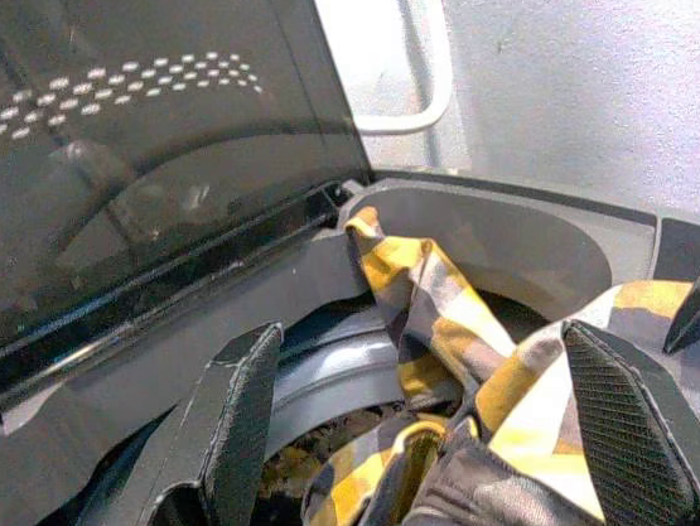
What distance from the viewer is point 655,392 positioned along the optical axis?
81 mm

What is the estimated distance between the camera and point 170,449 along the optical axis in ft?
0.238

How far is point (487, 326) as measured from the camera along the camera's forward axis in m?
0.389

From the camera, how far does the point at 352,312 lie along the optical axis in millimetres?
483

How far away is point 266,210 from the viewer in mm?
441

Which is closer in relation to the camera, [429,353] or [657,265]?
[657,265]

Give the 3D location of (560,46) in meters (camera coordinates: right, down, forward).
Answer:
(0.268, -0.276, 0.658)

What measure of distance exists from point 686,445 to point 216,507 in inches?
2.64

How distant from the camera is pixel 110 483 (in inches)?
14.02

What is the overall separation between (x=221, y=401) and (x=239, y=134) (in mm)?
359

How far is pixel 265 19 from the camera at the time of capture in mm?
403

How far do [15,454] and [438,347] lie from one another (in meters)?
0.291

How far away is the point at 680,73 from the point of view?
577mm

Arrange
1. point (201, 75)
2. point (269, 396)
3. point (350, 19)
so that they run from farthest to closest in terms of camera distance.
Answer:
point (350, 19) > point (201, 75) > point (269, 396)

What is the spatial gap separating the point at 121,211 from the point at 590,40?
0.575 metres

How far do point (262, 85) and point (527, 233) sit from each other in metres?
0.236

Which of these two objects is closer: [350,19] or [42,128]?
[42,128]

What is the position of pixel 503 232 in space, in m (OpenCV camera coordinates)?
(0.120, -0.023, 0.401)

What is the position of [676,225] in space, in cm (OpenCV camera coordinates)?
(19.6, -2.3, 30.7)

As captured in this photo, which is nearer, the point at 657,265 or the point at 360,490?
the point at 657,265

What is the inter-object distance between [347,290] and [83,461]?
0.782ft

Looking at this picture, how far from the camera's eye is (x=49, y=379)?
339 mm

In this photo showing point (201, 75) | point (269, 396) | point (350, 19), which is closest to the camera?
point (269, 396)
